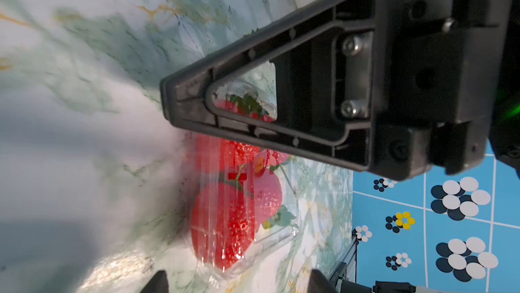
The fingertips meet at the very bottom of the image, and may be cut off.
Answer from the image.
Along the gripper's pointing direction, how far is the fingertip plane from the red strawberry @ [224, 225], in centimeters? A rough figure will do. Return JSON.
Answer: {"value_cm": 3}
